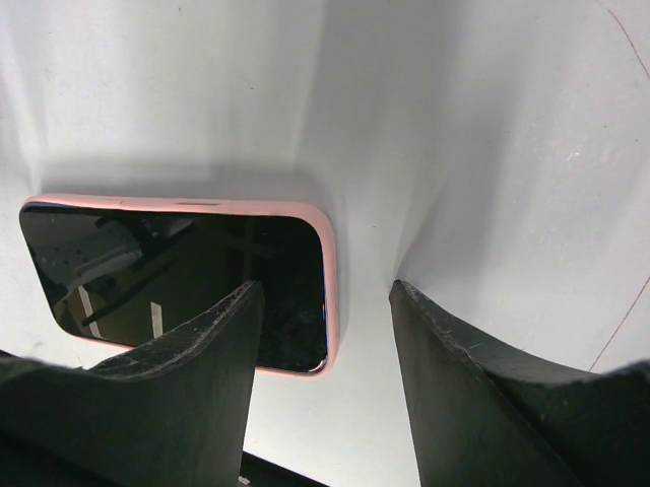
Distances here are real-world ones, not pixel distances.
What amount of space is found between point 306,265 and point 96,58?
0.118 m

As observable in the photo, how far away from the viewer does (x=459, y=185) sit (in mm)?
131

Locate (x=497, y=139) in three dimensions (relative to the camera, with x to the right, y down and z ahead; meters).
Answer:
(0.052, -0.033, 0.123)

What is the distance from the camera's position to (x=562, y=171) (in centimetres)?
12.0

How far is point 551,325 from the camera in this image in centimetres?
13.8

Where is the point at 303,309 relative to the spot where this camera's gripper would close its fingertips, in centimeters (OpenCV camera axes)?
(-0.9, 0.8, 0.7)

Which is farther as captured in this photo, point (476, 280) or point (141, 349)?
point (476, 280)

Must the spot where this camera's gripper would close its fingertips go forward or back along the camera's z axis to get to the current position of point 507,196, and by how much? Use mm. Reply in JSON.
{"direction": "back", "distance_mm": 22}

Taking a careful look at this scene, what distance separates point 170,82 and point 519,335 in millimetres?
161

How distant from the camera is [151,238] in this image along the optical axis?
0.163 meters

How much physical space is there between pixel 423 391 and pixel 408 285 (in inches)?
1.70

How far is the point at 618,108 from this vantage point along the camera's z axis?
11.0cm

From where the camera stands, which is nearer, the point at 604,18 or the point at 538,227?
the point at 604,18

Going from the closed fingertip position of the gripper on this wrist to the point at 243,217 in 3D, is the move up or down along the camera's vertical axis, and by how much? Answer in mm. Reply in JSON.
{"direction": "up", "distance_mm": 28}

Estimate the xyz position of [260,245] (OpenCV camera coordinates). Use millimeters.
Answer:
(-26, 0, 151)

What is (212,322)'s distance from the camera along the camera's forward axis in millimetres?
102

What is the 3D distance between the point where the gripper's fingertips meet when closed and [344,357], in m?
0.039

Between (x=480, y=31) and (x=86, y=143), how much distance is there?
0.537 ft

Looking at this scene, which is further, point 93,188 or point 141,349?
point 93,188

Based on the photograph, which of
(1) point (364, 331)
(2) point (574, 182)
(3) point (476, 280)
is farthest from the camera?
(1) point (364, 331)

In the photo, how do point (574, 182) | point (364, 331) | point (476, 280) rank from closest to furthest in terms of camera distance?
1. point (574, 182)
2. point (476, 280)
3. point (364, 331)

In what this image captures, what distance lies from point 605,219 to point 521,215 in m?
0.024

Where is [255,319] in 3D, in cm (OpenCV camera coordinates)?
(-2.5, 2.5, 13.5)

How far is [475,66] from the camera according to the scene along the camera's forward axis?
117mm

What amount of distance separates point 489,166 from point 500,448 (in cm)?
9.0

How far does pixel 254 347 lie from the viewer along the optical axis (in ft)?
0.436

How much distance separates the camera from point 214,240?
0.157 meters
